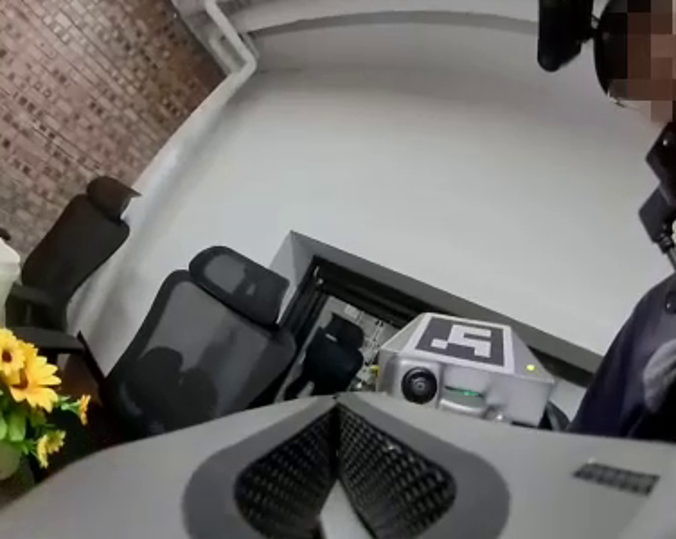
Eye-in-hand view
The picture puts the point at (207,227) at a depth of four feet.
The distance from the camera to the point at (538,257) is three feet.
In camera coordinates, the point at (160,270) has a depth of four feet.
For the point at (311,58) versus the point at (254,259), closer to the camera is the point at (254,259).
